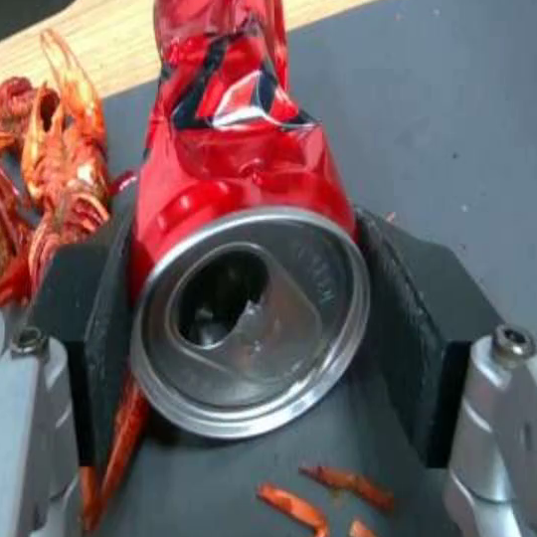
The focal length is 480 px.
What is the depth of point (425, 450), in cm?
9.0
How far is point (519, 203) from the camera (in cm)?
13.7
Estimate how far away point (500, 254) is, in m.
0.130
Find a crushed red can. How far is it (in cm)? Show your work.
Location: (251, 277)
Edges: (138, 185), (340, 182)
Apparent span = √((340 − 138)² + (185 − 182)²) = 202 px
True span ≈ 4.9 cm
Distance from the camera = focal length × true span / apparent span = 480 × 4.9 / 202 = 11.6 cm
